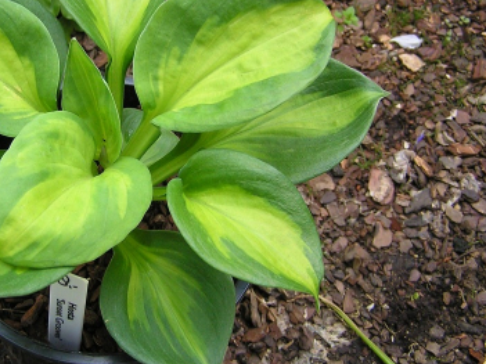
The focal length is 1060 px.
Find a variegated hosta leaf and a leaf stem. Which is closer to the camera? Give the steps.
Variegated hosta leaf: at (230, 51), depth ≈ 64.7 cm
Leaf stem: at (117, 83), depth ≈ 71.5 cm
Depths: 64.7 < 71.5
Closer: variegated hosta leaf
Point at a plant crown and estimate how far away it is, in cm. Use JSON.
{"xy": [122, 159], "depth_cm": 64.5}
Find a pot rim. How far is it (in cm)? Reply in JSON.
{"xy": [39, 345], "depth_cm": 69.3}
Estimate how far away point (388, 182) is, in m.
0.964
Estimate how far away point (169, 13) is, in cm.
64.3
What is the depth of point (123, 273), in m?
0.700
